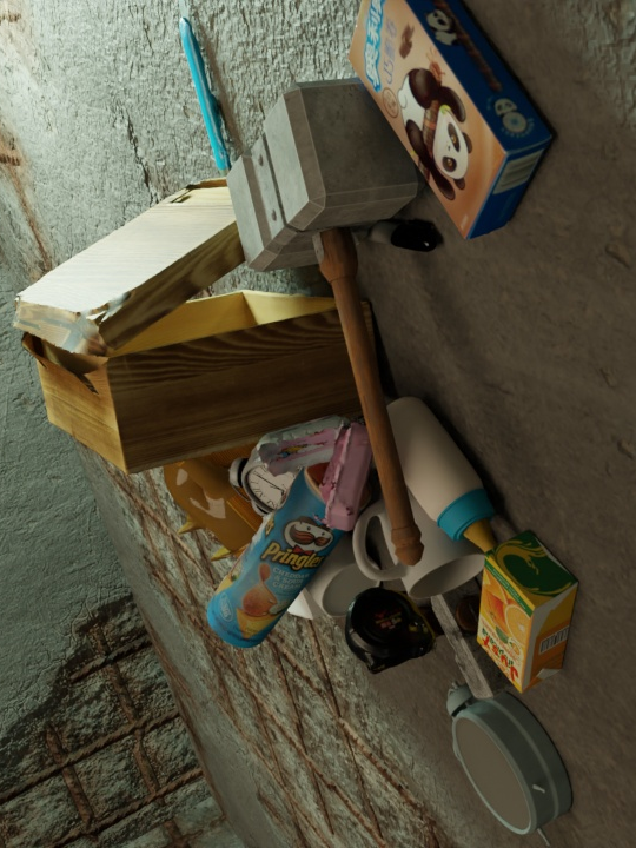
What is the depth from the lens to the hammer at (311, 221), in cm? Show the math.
Edge pixels: (231, 170), (422, 555)
Actual span across the view ~ 29.9 cm
Span in pixels = sqrt((422 - 231)**2 + (555 - 170)**2) = 430 px
Focal length ~ 1080 px
Distance = focal length * actual span / span in pixels = 1080 * 29.9 / 430 = 75.1 cm
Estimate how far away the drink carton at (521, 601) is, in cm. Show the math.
Edge pixels: (536, 536), (514, 686)
Actual span across the view ~ 11.5 cm
Span in pixels = sqrt((536 - 514)**2 + (686 - 536)**2) = 152 px
Distance = focal length * actual span / span in pixels = 1080 * 11.5 / 152 = 81.7 cm
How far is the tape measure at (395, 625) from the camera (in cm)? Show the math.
Edge pixels: (344, 631), (435, 631)
Actual span across the view ~ 8.1 cm
Span in pixels = 435 - 344 = 91 px
Distance = focal length * actual span / span in pixels = 1080 * 8.1 / 91 = 96.1 cm
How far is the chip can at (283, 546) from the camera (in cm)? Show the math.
Edge pixels: (325, 467), (208, 625)
Actual span across the view ~ 19.8 cm
Span in pixels = sqrt((325 - 208)**2 + (625 - 467)**2) = 197 px
Distance = focal length * actual span / span in pixels = 1080 * 19.8 / 197 = 108.5 cm
